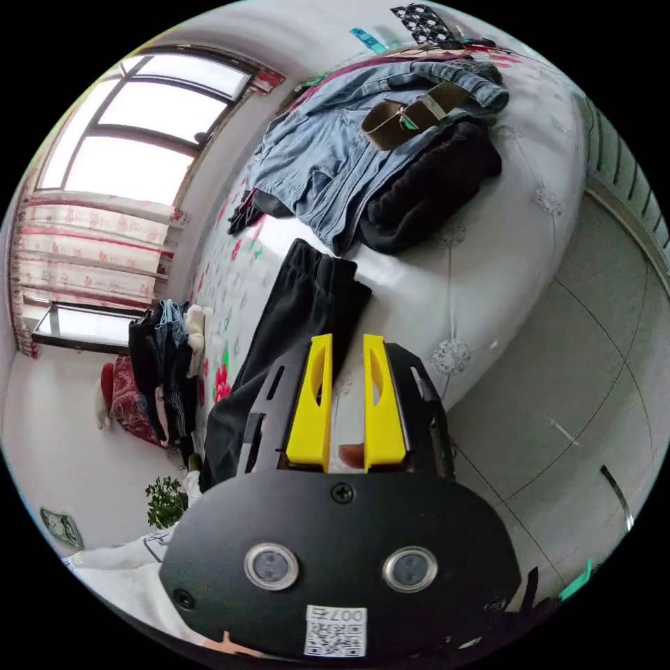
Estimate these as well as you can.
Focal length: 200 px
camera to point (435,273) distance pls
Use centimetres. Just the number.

16.4

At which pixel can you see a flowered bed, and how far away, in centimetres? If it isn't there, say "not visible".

(488,231), 12.7 centimeters

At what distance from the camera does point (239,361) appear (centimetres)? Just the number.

43.5

